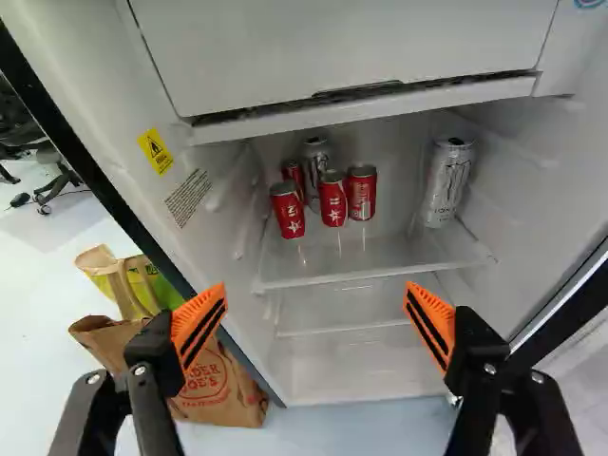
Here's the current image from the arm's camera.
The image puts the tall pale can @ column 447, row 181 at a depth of 0.366 meters.
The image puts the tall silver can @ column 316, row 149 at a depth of 0.420 meters.
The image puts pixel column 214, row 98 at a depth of 0.198 meters.
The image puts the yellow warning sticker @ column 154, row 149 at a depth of 0.186 meters.
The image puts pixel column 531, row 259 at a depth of 0.292 meters.
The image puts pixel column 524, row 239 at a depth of 0.299 meters.
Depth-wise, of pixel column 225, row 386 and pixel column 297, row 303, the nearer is pixel column 225, row 386.
